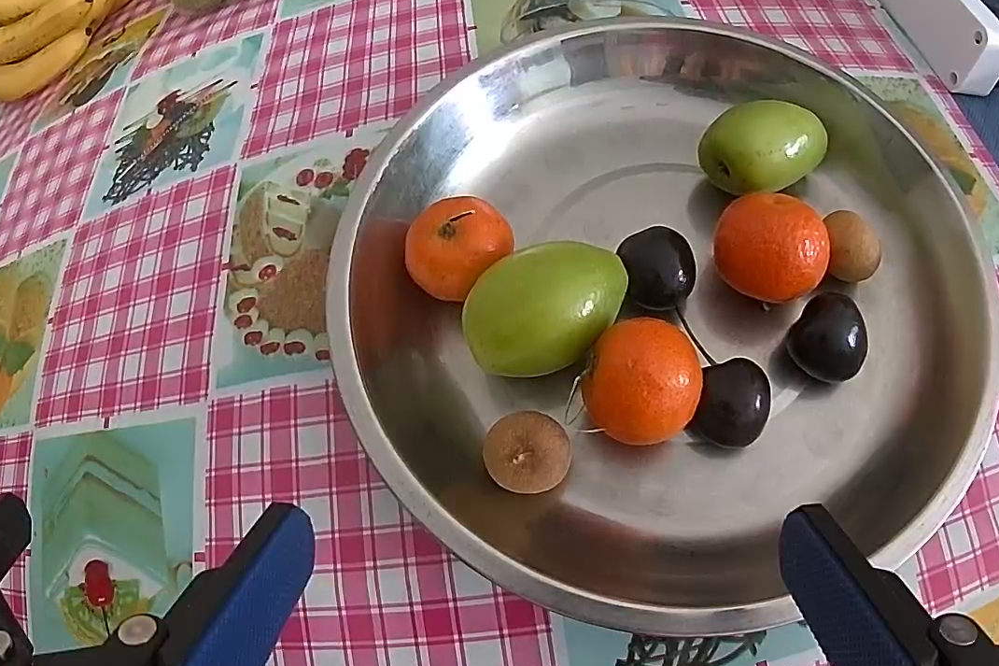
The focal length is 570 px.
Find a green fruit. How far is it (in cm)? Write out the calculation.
Location: (532, 315)
Edge pixels: (464, 337), (626, 278)
Size in the image = √((626 − 464)² + (337 − 278)²) = 172 px
Actual size ≈ 5.3 cm
Distance from the camera = focal length × actual size / size in the image = 570 × 5.3 / 172 = 17.6 cm
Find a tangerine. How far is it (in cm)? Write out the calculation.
Location: (459, 234)
Edge pixels: (416, 282), (491, 206)
Size in the image = √((491 − 416)² + (282 − 206)²) = 107 px
Actual size ≈ 3.6 cm
Distance from the camera = focal length × actual size / size in the image = 570 × 3.6 / 107 = 19.2 cm
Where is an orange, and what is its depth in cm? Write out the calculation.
Location: (640, 386)
Edge pixels: (622, 442), (664, 321)
Size in the image = √((664 − 622)² + (442 − 321)²) = 128 px
Actual size ≈ 3.6 cm
Distance from the camera = focal length × actual size / size in the image = 570 × 3.6 / 128 = 16.0 cm
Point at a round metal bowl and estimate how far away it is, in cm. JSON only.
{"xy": [573, 129], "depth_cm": 23.0}
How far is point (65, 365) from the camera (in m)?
0.21
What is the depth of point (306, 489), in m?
0.18
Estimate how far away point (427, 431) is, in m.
0.17
